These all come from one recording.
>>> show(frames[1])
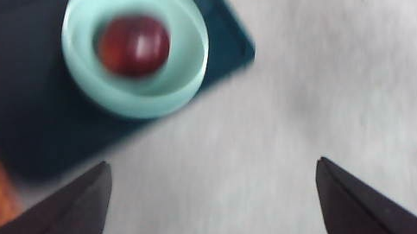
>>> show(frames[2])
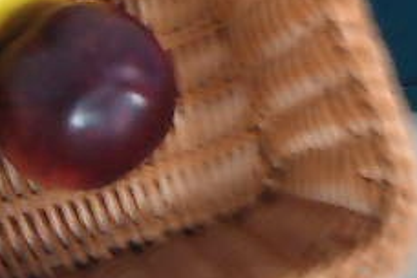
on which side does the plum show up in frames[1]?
Left

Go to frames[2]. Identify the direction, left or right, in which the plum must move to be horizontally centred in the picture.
Right

